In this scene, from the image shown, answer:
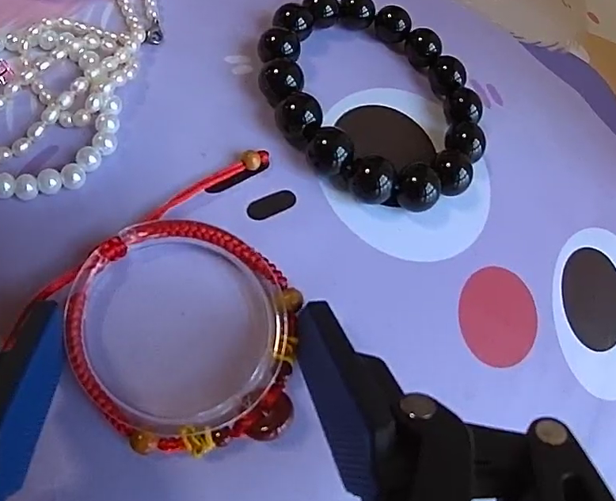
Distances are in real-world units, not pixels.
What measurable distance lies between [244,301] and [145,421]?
42 mm

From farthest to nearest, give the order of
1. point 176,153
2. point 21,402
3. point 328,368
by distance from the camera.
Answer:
point 176,153, point 328,368, point 21,402

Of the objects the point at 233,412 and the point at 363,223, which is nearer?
the point at 233,412

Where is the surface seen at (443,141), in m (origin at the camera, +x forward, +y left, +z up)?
(0.172, -0.051, 0.038)

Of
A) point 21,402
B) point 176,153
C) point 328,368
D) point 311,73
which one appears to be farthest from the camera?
point 311,73

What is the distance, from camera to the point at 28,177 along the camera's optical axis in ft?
0.406

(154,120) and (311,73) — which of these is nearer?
(154,120)

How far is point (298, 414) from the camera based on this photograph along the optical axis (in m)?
0.125

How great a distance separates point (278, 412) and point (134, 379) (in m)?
0.038

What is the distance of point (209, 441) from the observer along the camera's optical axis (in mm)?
113

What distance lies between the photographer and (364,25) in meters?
0.178

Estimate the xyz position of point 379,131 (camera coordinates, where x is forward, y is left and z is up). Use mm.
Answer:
(166, -26, 41)

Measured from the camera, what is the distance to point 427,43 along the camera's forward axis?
0.568 feet

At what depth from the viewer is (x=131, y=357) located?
11.9 cm

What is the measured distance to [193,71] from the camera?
15.8cm

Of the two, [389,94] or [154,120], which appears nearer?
[154,120]

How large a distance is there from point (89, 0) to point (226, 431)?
166 millimetres

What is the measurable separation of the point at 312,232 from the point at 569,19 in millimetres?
223

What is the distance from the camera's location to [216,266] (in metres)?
0.134

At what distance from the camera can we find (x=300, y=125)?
14.7 centimetres

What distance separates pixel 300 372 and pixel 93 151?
0.288 ft

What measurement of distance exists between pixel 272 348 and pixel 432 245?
63mm

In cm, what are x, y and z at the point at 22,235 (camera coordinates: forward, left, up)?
(12.2, 8.1, 0.3)
